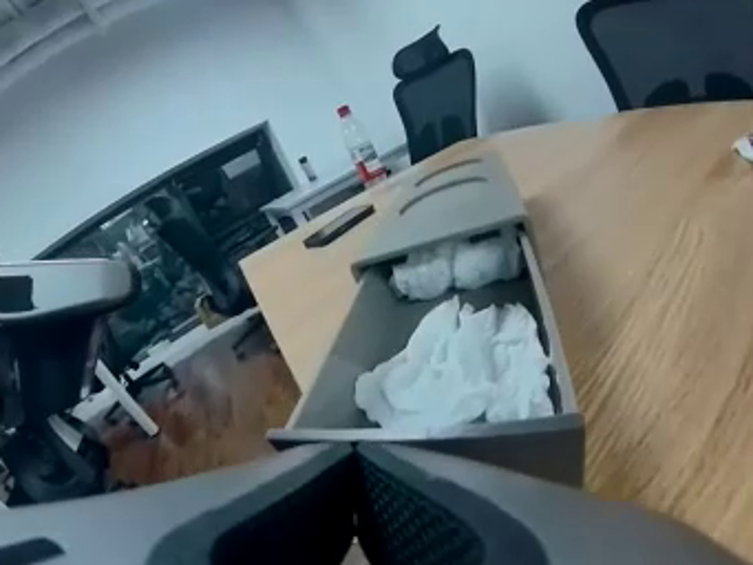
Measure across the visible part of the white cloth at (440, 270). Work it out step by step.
True size ~ 8.3 cm
Edges: (391, 283), (520, 250)
Size in pixels = sqrt((520 - 391)**2 + (283 - 250)**2) = 133 px
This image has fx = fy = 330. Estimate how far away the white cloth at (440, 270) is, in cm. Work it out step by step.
Depth = focal length * true size / size in pixels = 330 * 8.3 / 133 = 20.6 cm
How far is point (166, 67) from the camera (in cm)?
209.3
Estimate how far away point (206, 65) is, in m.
2.201
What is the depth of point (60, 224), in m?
2.059
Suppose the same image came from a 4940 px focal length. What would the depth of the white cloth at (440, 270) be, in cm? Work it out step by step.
Depth = focal length * true size / size in pixels = 4940 * 8.3 / 133 = 308.3 cm
